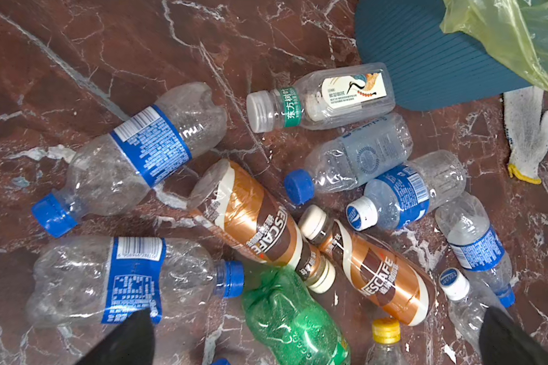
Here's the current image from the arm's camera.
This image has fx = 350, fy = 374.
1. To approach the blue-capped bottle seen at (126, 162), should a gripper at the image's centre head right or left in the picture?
left
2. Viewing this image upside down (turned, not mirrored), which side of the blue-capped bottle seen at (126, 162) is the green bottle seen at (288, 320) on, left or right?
left
